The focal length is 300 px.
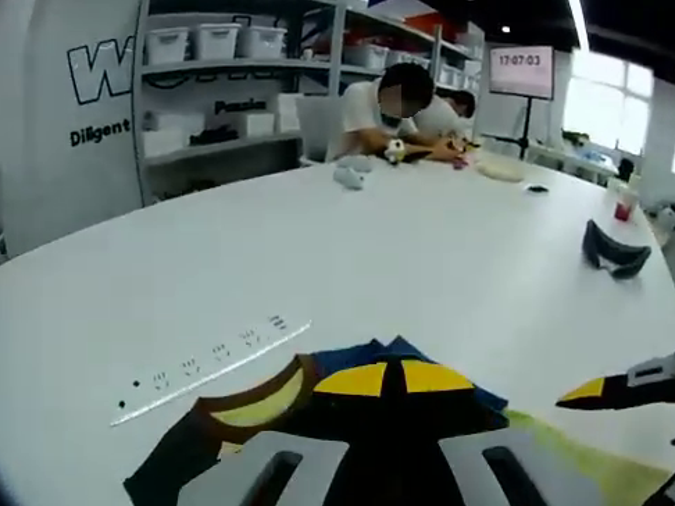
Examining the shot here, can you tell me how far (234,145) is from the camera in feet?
5.82

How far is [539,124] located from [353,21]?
3.57 m

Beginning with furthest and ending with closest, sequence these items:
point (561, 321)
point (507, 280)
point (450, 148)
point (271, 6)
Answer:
point (271, 6) > point (450, 148) > point (507, 280) > point (561, 321)

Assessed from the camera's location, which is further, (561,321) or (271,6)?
(271,6)

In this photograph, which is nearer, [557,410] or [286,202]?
[557,410]

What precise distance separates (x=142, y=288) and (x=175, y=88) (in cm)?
218.7

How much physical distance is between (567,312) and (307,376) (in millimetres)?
383

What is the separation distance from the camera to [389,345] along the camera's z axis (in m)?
0.31

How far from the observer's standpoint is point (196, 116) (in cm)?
180.6

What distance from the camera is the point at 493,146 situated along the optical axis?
1594 mm

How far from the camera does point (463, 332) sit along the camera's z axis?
0.34 m

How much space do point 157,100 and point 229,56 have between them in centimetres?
75.8

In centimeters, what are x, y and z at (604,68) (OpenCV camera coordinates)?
(426.4, -299.2, 255.6)

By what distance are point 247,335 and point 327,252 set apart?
0.22m

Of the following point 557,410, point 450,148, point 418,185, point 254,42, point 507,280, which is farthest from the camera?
point 254,42

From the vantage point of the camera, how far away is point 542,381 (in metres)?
0.25

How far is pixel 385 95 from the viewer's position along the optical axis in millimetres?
1197

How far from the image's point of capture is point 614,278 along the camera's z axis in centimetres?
40.0

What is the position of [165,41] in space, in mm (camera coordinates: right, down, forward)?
(-1109, -1212, 1207)

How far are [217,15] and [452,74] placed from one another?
9.502 ft

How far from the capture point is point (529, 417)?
0.21 m

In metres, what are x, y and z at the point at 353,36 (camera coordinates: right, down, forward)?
(0.085, -2.309, 2.560)

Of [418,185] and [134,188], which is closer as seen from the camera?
[418,185]
